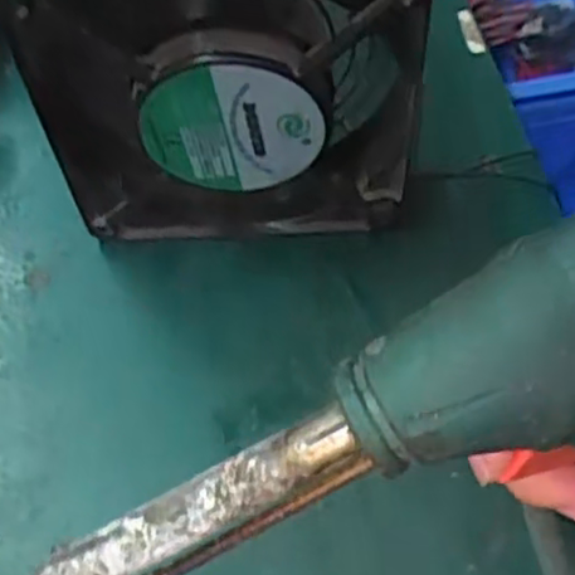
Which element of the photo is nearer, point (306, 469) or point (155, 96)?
point (306, 469)

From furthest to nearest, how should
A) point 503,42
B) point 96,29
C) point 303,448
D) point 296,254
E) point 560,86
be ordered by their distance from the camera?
point 503,42
point 560,86
point 296,254
point 96,29
point 303,448

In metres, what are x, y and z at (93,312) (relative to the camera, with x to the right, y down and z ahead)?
(-0.071, 0.009, 0.316)

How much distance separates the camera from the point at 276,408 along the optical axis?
0.291 metres

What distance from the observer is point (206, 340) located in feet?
1.022

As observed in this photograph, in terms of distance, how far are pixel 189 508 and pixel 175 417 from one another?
11.1cm

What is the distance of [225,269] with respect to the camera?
0.327 m

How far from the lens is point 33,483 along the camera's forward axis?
28.2cm

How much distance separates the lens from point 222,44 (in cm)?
25.1

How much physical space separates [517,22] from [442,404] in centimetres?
93.7

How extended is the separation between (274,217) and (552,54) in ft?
2.497

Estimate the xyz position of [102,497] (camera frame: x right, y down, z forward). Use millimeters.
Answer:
(-60, 69, 279)

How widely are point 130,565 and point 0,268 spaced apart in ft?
0.564

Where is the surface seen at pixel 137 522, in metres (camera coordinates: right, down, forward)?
(-0.033, 0.052, 0.187)

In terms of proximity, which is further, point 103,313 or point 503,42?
point 503,42

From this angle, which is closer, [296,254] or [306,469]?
[306,469]

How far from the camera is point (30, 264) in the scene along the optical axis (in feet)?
1.074

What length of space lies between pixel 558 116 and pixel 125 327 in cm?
62.5

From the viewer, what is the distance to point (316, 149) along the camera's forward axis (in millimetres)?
285

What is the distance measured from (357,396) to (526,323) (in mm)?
36

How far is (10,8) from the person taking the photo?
9.32 inches

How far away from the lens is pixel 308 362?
0.301m

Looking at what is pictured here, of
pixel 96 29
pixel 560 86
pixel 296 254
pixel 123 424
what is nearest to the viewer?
pixel 96 29
